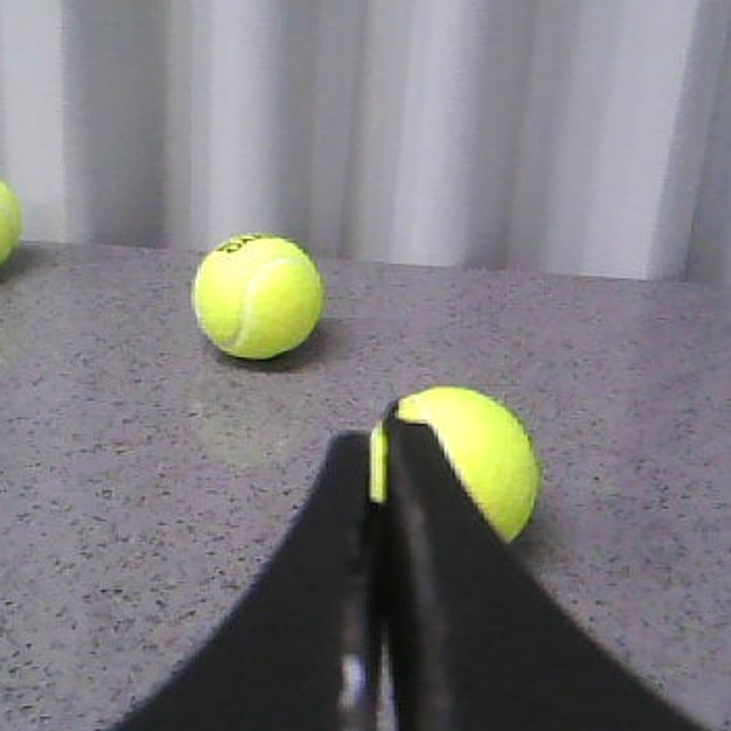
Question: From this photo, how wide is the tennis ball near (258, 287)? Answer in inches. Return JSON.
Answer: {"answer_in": 2.6}

